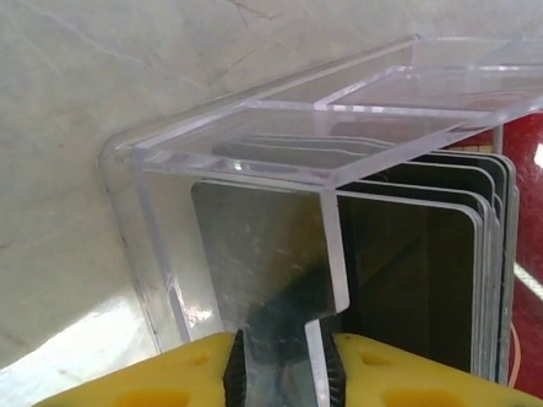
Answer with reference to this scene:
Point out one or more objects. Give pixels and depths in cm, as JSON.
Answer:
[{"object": "grey card", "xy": [258, 249], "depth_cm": 7.8}]

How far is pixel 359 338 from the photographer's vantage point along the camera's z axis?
8.6 centimetres

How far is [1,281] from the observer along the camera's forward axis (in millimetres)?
89

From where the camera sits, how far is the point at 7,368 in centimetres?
9.4

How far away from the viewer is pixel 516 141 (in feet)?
0.318

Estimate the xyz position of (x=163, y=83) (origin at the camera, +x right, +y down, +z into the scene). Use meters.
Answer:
(-0.022, -0.024, 0.096)

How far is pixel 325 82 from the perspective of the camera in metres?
0.116

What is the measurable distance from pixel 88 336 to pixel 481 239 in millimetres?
79

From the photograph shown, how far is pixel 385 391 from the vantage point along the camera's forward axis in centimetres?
6.9

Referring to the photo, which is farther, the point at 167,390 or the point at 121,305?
the point at 121,305

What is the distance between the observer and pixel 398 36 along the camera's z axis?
0.132 meters

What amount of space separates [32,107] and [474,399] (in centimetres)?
8.3

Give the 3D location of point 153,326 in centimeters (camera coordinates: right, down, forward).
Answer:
(-2.7, 2.8, 11.1)

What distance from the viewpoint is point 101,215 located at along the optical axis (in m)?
0.096

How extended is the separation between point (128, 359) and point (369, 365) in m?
0.059

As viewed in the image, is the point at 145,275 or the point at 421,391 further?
the point at 145,275

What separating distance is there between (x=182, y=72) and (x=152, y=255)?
0.039 metres
